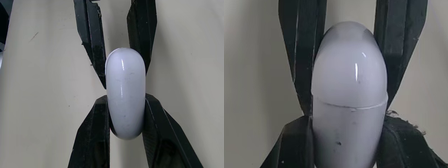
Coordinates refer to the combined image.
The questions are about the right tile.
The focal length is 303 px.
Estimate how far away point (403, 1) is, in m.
0.093
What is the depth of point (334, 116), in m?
0.077
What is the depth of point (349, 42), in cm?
7.9
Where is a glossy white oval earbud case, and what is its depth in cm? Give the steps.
Location: (349, 113)
Edge pixels: (312, 102), (387, 102)
Size in the image = 387 - 312 = 75 px
True size ≈ 2.0 cm
Distance = focal length × true size / size in the image = 303 × 2.0 / 75 = 8.1 cm
